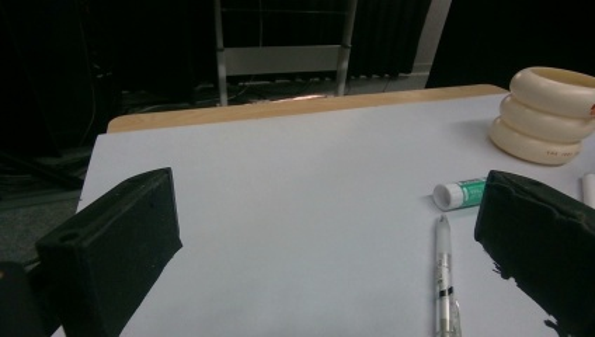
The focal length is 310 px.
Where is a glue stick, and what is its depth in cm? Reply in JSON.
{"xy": [459, 194], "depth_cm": 28.8}
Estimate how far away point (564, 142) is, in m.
0.356
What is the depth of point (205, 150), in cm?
35.7
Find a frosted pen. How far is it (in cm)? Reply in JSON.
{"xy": [446, 305], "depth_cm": 20.4}
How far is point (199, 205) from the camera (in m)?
0.279
